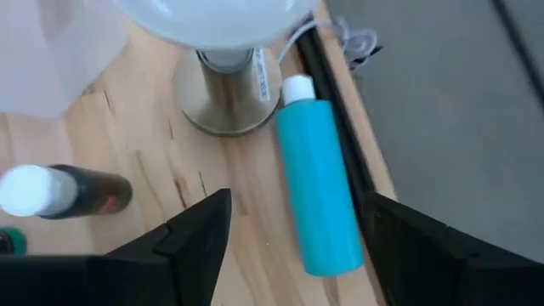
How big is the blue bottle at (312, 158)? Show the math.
True size ≈ 16.0 cm
Endpoints: (296, 75), (336, 275)
Apparent size = √((336 − 296)² + (275 − 75)²) = 204 px
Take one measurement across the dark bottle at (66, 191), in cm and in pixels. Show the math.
True size ≈ 3.2 cm
Endpoints: (66, 165), (66, 218)
Apparent size = 218 − 165 = 53 px
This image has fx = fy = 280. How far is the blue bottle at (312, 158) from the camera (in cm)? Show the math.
Depth = focal length × true size ÷ apparent size = 280 × 16.0 ÷ 204 = 22.0 cm
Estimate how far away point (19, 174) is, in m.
0.143
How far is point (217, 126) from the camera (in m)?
0.245
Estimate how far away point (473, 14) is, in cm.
138.2
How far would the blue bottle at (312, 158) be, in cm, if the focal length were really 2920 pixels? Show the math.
Depth = focal length × true size ÷ apparent size = 2920 × 16.0 ÷ 204 = 229.0 cm
